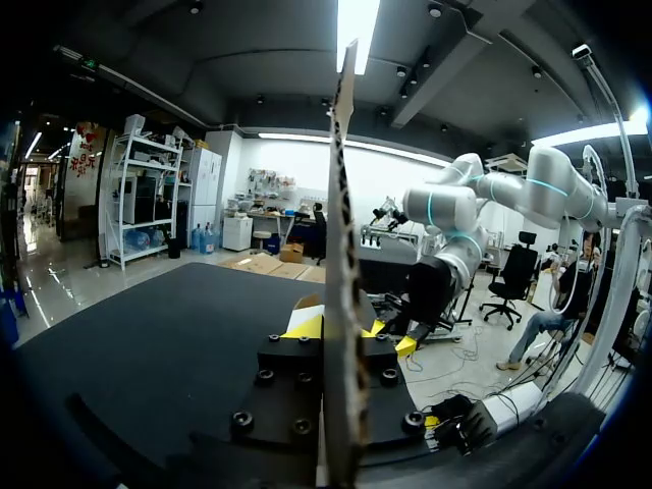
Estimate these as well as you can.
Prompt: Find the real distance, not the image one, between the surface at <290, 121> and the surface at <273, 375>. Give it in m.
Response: 5.10m

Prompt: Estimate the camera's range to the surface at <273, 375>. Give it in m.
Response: 0.07m

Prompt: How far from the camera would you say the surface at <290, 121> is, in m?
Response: 4.32m

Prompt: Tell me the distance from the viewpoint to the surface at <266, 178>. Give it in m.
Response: 4.86m

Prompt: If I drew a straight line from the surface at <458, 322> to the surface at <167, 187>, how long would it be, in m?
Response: 4.82m

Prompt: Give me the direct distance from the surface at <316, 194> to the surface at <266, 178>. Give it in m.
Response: 1.27m

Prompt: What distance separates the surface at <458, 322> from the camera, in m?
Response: 1.93m

